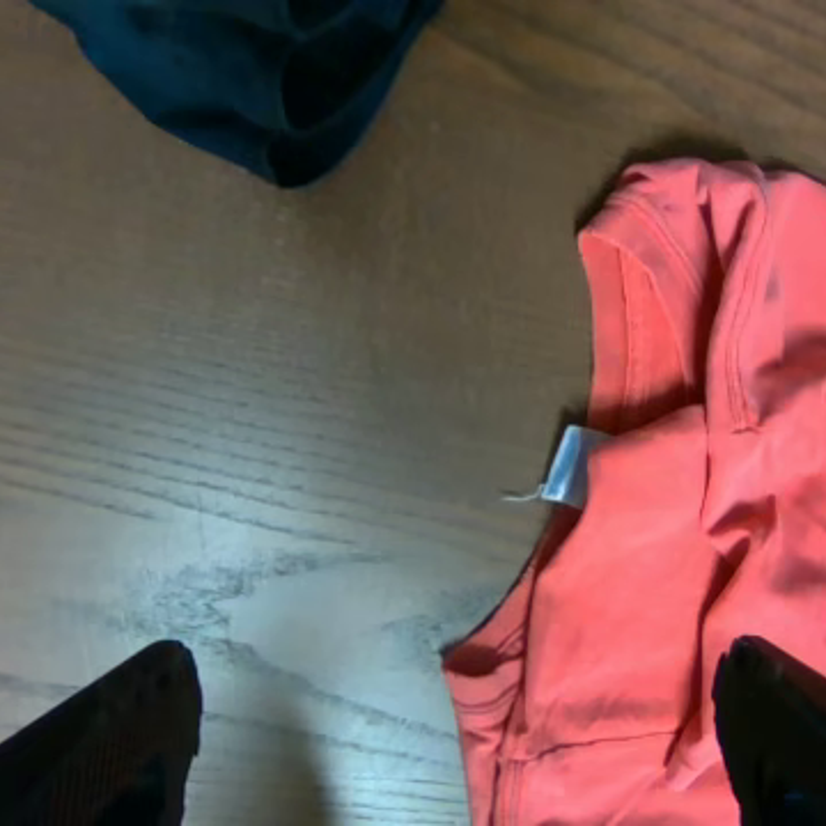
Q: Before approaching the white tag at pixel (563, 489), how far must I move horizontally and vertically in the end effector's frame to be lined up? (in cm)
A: Right by 4.2 cm; down by 8.6 cm.
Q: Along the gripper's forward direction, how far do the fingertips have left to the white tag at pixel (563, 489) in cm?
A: 18.4 cm.
